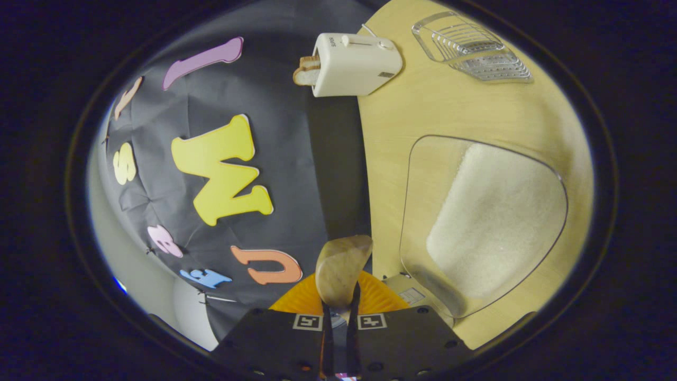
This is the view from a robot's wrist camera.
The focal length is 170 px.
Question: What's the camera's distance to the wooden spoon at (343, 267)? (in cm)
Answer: The camera is 9.3 cm from the wooden spoon at (343, 267).

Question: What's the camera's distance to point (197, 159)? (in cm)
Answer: The camera is 38.9 cm from point (197, 159).

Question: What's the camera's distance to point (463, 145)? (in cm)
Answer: The camera is 21.4 cm from point (463, 145).

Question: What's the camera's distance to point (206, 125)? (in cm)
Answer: The camera is 34.5 cm from point (206, 125).

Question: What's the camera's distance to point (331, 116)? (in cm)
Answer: The camera is 46.3 cm from point (331, 116).

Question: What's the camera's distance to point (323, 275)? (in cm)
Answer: The camera is 9.1 cm from point (323, 275).

